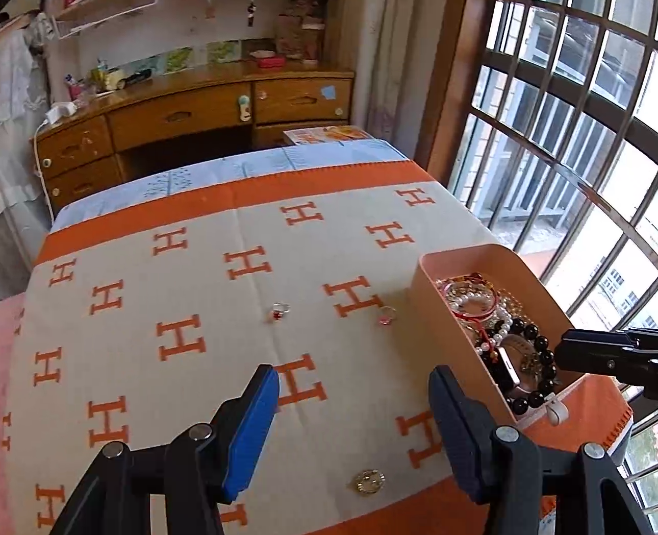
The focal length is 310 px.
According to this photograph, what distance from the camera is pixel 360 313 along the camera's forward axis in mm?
295

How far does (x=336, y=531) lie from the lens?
15.7cm

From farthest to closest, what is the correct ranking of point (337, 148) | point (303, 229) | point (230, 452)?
point (337, 148) > point (303, 229) > point (230, 452)

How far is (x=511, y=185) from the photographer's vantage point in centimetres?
72.7

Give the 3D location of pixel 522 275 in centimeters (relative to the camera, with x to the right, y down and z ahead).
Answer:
(21.0, 0.5, 29.6)

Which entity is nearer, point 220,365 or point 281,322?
point 220,365

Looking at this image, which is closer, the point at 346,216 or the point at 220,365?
the point at 220,365

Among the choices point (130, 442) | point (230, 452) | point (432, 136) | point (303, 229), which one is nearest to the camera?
point (230, 452)

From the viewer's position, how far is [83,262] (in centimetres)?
32.8

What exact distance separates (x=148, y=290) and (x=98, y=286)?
7.9cm

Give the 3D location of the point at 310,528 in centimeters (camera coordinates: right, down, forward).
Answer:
(-1.6, 17.6, 15.9)

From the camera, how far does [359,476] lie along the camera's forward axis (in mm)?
188

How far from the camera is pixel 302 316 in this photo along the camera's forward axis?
290 mm

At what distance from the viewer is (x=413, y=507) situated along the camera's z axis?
16.9cm

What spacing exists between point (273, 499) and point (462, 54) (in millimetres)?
1004

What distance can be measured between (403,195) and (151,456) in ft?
1.468

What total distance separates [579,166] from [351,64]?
31.36 inches

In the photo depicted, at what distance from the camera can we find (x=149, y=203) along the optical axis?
419mm

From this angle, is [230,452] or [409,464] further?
[409,464]

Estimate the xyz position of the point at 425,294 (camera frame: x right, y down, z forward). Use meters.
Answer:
(0.088, 0.024, 0.275)

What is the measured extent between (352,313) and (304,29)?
1154mm

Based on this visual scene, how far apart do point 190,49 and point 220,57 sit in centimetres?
15.7

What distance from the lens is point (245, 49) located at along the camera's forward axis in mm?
1165
